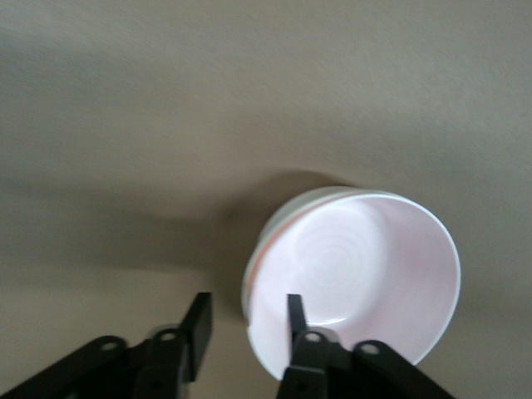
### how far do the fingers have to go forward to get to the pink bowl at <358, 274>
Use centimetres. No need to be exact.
about 4 centimetres

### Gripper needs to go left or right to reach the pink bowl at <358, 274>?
right

